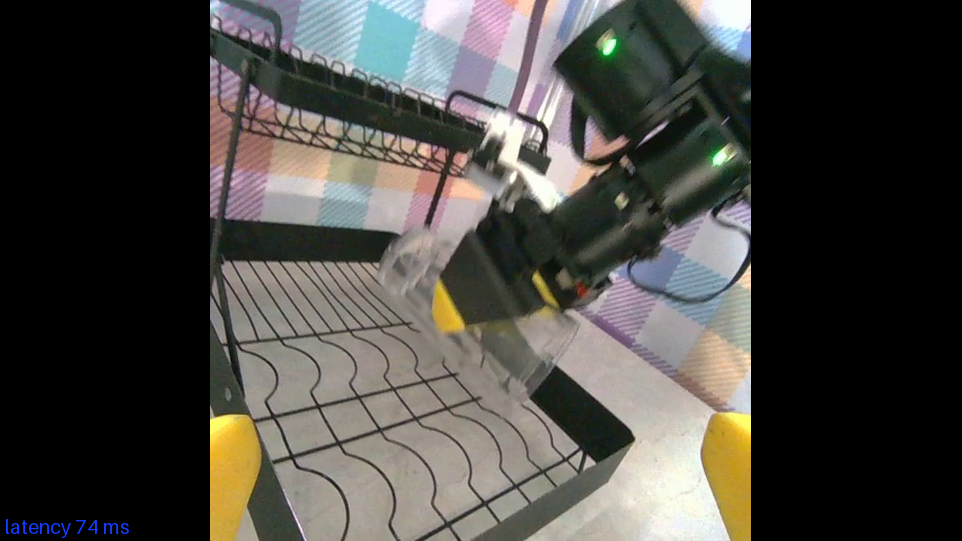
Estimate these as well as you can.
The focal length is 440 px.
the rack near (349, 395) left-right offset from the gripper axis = left: 11.4 centimetres
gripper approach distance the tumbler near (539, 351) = 16.8 centimetres
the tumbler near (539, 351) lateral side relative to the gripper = right
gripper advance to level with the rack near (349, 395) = 24.0 centimetres
